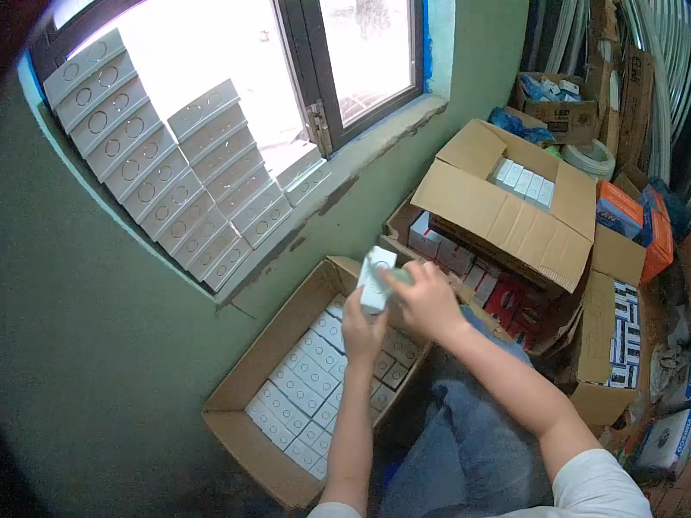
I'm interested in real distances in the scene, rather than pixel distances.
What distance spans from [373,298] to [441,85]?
2.238 ft

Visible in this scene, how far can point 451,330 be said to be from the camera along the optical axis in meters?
0.346

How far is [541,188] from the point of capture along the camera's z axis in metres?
0.656

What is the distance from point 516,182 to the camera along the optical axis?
68.9 centimetres

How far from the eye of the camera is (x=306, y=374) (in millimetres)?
655

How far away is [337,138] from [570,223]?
608mm

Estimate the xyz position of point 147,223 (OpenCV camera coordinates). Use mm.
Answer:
(-265, -48, 278)

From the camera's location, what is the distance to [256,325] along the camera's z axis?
0.533m

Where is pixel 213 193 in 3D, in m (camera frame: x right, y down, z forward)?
(-0.202, -0.099, 0.360)

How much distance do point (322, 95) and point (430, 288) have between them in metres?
0.414

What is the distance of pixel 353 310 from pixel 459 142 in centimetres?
57.6

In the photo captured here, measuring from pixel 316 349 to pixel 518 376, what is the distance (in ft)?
1.738

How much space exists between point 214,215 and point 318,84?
30.9cm

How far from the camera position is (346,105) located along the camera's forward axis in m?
1.051

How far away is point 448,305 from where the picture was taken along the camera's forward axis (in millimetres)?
369

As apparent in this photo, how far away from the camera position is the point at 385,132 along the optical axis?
0.600m

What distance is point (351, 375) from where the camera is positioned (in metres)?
0.406

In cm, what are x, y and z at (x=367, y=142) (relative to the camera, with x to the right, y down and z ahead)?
(4.7, -27.4, 58.2)
